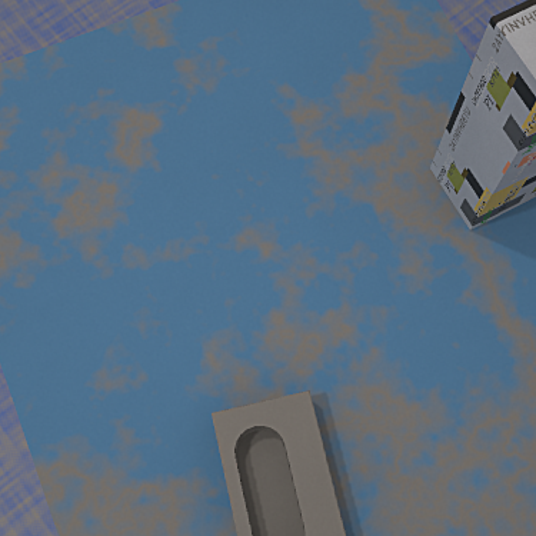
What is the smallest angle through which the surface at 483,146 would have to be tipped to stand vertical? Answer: ~0°
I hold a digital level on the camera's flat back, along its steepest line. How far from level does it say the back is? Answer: ~20°
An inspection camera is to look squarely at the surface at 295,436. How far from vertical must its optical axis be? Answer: ~0°
